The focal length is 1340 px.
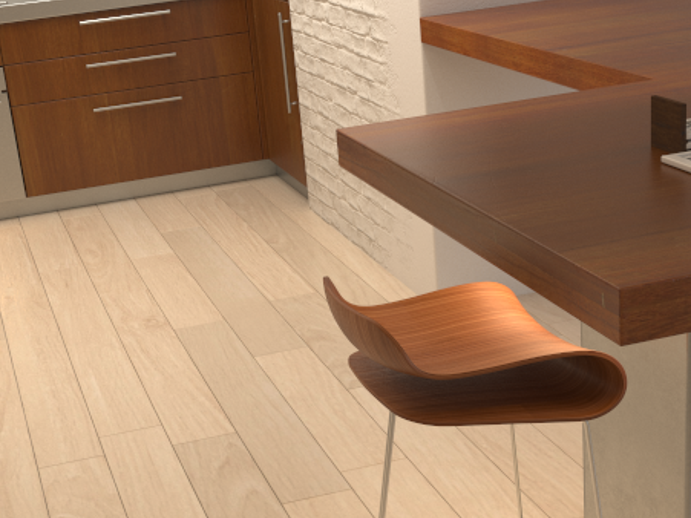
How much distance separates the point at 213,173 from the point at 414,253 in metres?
2.01

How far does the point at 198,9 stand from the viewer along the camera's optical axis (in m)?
5.98

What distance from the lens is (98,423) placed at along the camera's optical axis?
12.0 feet

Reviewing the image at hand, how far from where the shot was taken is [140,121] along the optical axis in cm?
603

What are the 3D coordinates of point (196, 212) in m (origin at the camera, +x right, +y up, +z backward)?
(-0.64, 0.20, -5.81)

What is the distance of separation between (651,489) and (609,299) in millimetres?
808

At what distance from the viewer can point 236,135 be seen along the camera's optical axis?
20.3ft

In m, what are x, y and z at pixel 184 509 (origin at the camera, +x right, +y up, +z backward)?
(-0.38, -0.59, -3.12)

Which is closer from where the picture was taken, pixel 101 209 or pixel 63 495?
pixel 63 495

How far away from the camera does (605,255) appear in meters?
1.70

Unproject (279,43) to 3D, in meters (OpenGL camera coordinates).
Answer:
(-0.28, 0.89, -5.69)

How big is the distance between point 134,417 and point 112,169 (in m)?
2.54

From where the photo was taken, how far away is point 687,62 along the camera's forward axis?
9.63 ft

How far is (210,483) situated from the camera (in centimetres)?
324

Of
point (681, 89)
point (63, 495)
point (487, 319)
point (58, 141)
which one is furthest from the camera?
point (58, 141)

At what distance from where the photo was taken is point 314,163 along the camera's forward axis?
547cm

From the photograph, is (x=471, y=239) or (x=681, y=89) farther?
(x=681, y=89)

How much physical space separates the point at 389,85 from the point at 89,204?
216 cm

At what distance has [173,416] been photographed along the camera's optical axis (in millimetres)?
3671

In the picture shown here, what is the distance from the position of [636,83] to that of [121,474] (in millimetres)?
1568

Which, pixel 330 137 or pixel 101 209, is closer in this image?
pixel 330 137

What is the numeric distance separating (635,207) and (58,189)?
174 inches

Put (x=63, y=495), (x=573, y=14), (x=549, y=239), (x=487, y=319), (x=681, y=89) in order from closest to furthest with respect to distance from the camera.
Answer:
(x=549, y=239) → (x=487, y=319) → (x=681, y=89) → (x=63, y=495) → (x=573, y=14)
